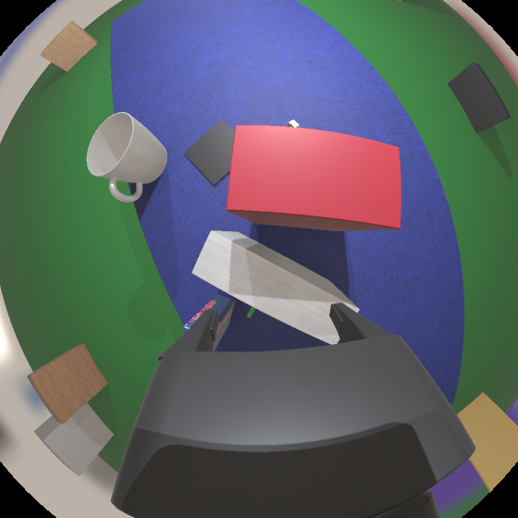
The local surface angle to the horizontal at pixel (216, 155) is 0°.
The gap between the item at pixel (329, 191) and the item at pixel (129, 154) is 145mm.
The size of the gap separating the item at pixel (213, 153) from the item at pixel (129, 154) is 30mm.
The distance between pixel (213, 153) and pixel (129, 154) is 121mm.
